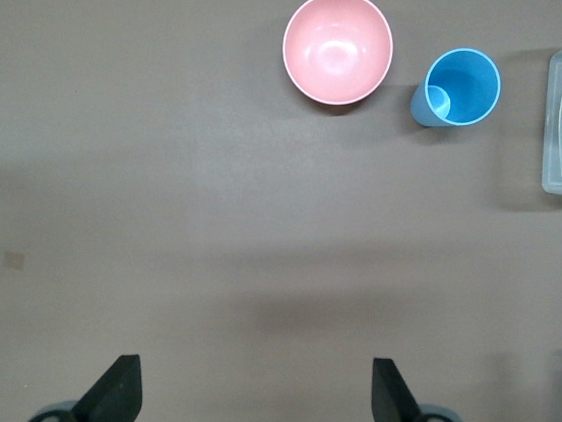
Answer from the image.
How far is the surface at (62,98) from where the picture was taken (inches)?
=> approximately 21.8 in
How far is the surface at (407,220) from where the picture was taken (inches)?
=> approximately 21.5 in
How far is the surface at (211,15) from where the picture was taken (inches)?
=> approximately 21.2 in
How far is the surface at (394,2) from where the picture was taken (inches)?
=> approximately 20.8 in
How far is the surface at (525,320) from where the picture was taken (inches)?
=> approximately 21.6 in
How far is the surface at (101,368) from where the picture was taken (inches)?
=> approximately 22.8 in
